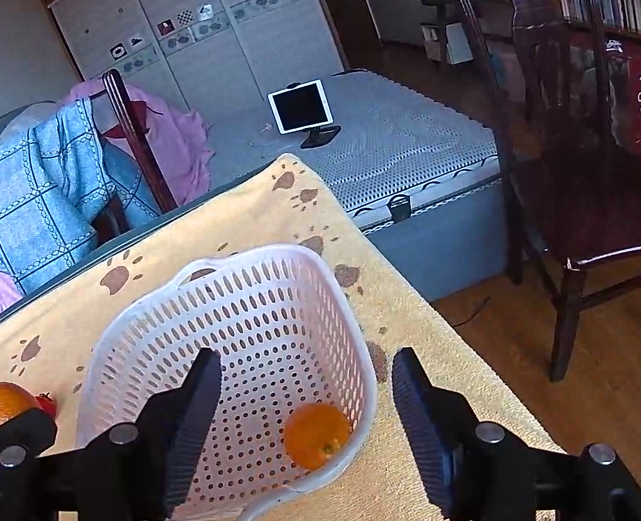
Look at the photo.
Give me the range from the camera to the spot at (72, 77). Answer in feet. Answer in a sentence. Its depth is about 9.4 ft.
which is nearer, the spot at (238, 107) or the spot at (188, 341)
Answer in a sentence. Pretty sure it's the spot at (188, 341).
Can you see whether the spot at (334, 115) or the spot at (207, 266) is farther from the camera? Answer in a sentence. The spot at (334, 115) is the farther one.
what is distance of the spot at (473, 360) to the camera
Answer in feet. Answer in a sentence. The spot at (473, 360) sits about 0.7 ft away.
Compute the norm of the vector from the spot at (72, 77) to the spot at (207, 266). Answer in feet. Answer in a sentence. It comes to 12.5 ft.
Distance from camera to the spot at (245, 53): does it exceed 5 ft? yes
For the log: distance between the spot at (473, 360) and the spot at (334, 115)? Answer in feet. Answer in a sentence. I'd say 5.3 ft.
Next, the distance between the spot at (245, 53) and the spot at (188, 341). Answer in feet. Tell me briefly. approx 11.9 ft
